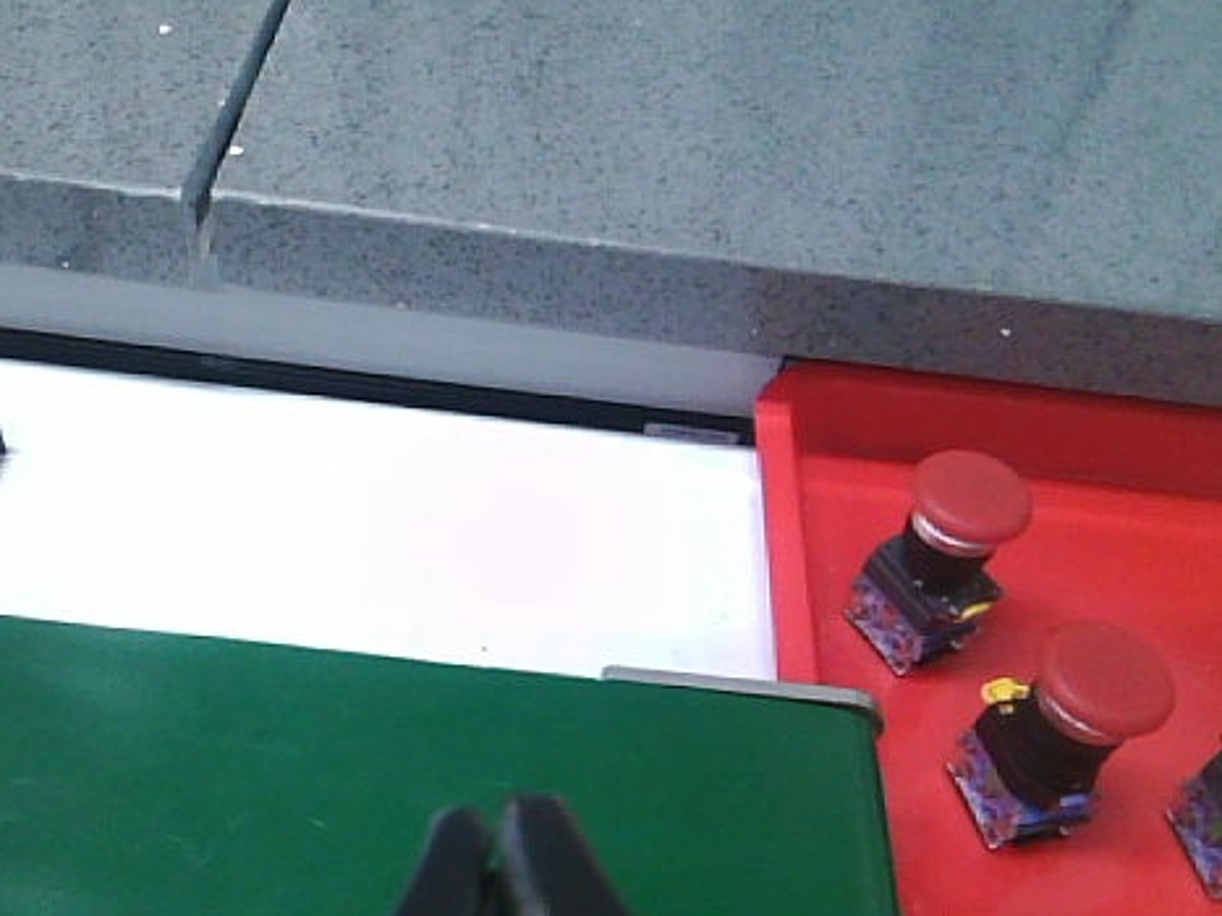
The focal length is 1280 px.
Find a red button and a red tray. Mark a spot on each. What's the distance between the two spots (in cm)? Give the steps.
Red button: pixel (1102, 681), depth ≈ 36.0 cm
Red tray: pixel (1184, 519), depth ≈ 51.1 cm
Offset in the image plane ≈ 11.4 cm
Depth offset = 51.1 - 36.0 = 15.1 cm
Total distance = sqrt(offset in the image plane^2 + depth offset^2) = sqrt(11.4^2 + 15.1^2) = 18.9 cm
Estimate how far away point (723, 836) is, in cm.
33.0
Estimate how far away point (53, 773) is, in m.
0.328
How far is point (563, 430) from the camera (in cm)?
52.7
